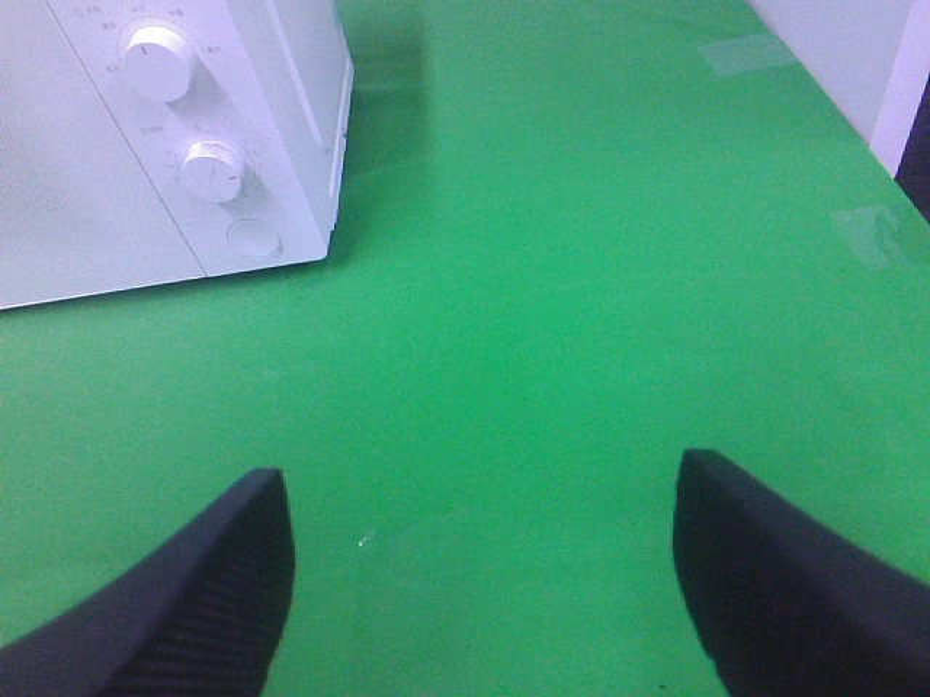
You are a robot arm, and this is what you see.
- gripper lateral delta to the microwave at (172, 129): 6.6 inches to the left
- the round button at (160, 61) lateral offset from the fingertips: 6.2 inches to the left
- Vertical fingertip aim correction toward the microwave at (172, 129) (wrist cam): Up
